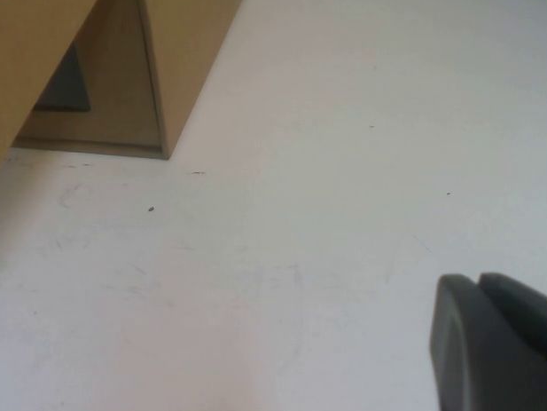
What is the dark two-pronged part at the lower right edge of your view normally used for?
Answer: Gripping objects
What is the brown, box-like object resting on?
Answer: The brown, box-like object is on a white, scuffed surface.
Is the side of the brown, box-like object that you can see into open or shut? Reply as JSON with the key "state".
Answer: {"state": "open"}
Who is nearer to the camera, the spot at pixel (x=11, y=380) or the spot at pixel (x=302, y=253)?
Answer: the spot at pixel (x=11, y=380)
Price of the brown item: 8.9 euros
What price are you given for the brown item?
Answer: 8.9 euros
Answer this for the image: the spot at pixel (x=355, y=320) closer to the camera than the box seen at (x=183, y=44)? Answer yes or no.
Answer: yes
